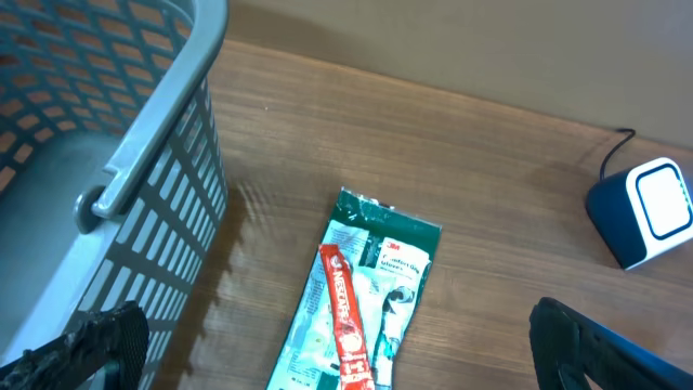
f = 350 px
Which one is farther, camera-wise: the surface at (x=197, y=151) or the surface at (x=676, y=155)? surface at (x=676, y=155)
Need depth of the surface at (x=266, y=224) from the camera. Report lengths in inches. Round it. 17
How far away does the surface at (x=565, y=18) sit from the point where this was shot, in inches? Round it. 16
